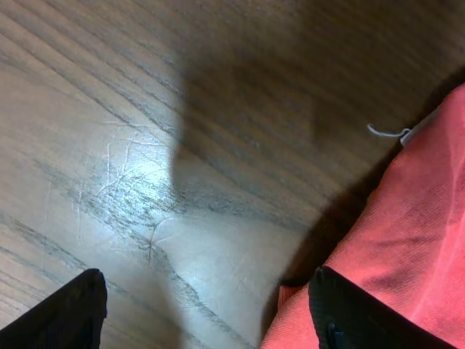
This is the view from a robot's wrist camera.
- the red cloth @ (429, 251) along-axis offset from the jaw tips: 1.4 inches
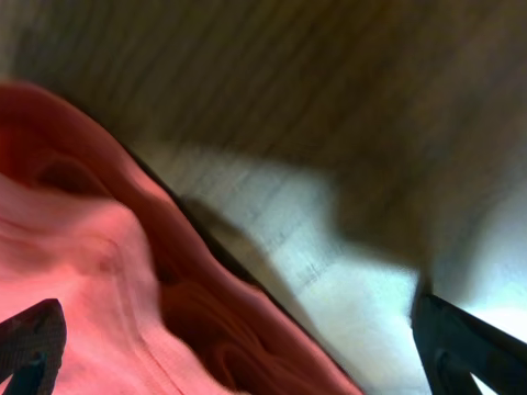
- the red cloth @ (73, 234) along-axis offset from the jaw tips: 0.7 inches
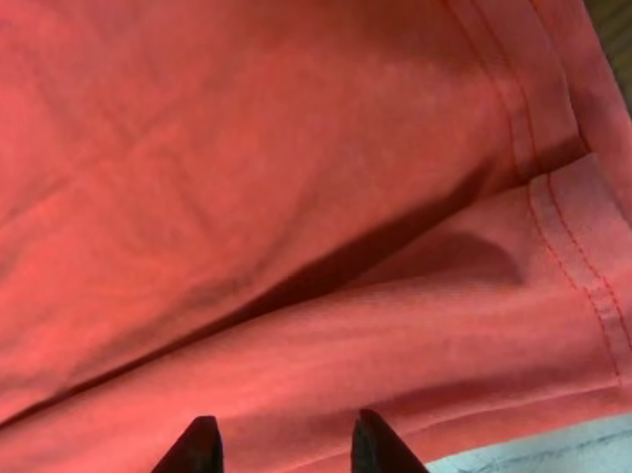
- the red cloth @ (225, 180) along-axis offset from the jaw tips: 4.9 inches
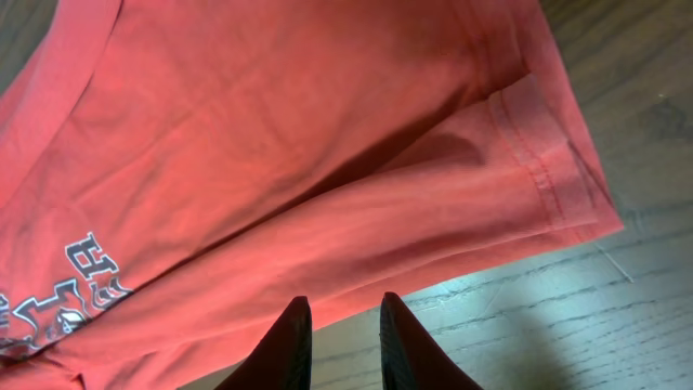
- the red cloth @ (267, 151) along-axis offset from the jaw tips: 5.0 inches
